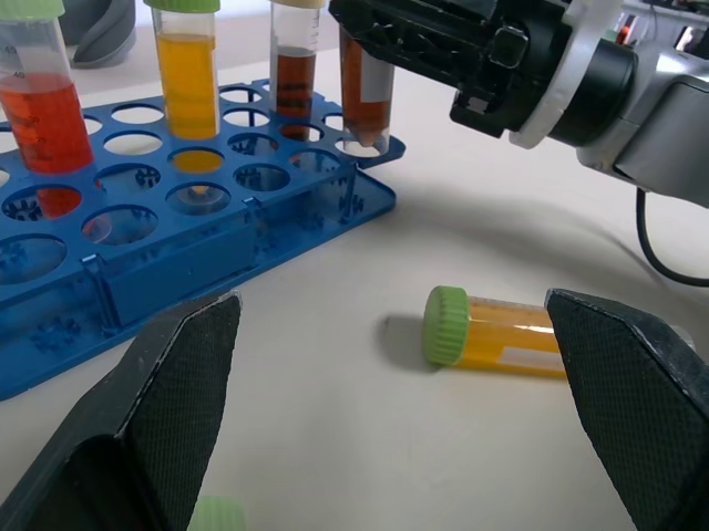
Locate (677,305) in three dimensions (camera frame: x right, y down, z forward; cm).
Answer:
(18.6, 2.3, 24.8)

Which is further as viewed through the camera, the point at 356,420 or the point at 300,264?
the point at 300,264

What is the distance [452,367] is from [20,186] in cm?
20.2

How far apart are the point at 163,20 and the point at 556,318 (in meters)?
0.209

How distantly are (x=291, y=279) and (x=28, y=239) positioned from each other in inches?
4.47

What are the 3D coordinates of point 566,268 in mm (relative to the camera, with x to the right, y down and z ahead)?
(129, 1, 263)

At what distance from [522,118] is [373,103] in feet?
0.257

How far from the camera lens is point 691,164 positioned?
0.190m

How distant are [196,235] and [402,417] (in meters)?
0.114

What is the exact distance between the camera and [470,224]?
29.0 centimetres

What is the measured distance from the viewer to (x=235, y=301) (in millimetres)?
97

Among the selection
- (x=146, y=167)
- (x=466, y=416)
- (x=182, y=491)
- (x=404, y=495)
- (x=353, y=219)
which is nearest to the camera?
(x=182, y=491)

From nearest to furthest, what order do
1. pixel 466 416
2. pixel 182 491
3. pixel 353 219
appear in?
pixel 182 491
pixel 466 416
pixel 353 219

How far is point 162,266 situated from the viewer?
18.0 cm

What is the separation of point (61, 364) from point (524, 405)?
18.7 cm

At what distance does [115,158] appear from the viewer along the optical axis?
0.210 meters

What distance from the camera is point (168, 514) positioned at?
0.210 feet

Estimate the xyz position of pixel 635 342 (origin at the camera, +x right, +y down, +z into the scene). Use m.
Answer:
(0.046, 0.012, 0.071)

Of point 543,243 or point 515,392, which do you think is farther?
point 543,243

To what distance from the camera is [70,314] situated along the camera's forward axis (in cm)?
18.4

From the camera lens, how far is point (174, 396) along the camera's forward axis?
0.221 ft

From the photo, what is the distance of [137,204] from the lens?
0.186m

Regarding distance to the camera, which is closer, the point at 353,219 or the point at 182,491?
the point at 182,491
